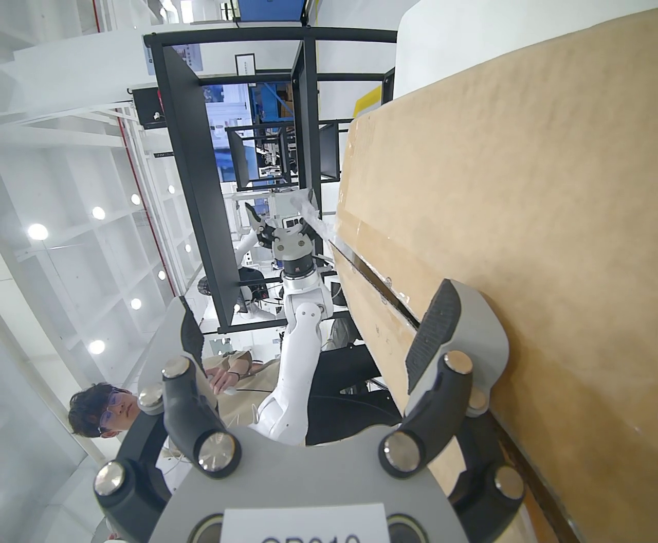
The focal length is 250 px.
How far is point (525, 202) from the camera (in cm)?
7.4
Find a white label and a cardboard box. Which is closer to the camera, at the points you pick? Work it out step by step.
White label: at (346, 523), depth ≈ 4.6 cm
Cardboard box: at (510, 178), depth ≈ 7.8 cm
Comparison: 4.6 < 7.8
Answer: white label
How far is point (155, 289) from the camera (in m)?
4.366
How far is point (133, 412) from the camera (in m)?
0.895
